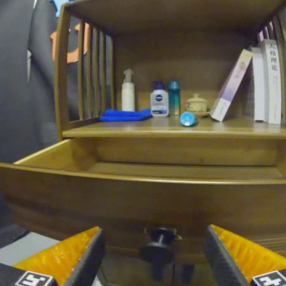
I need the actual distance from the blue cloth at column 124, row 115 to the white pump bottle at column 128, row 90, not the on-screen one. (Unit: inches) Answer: Straight line: 5.2 inches.
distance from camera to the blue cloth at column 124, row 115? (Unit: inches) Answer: It's roughly 23.9 inches from the lens.
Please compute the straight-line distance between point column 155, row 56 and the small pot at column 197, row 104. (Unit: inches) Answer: 10.3 inches or so.
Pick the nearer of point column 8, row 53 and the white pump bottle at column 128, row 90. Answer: The closer one is the white pump bottle at column 128, row 90.
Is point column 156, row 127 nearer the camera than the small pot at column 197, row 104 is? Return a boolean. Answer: True
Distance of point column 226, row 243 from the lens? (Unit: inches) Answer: About 4.3 inches.
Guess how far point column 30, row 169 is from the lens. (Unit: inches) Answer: The camera is 8.0 inches from point column 30, row 169.
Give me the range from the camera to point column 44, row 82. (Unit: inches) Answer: It's about 44.1 inches away.
